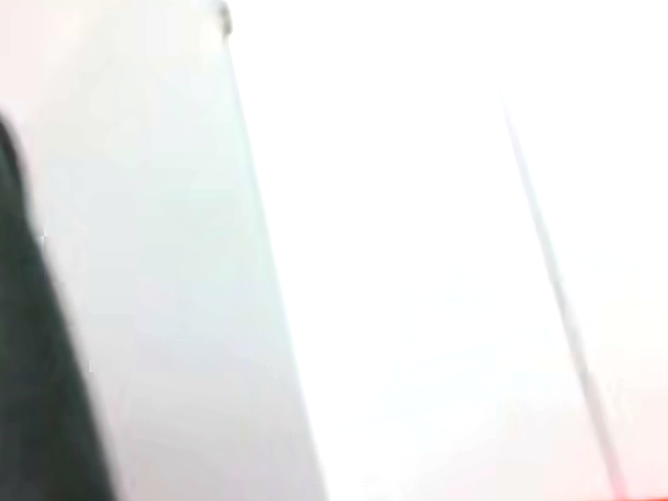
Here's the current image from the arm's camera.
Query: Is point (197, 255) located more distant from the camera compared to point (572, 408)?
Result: Yep.
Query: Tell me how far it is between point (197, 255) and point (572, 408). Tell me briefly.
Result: Close to 0.481 meters.
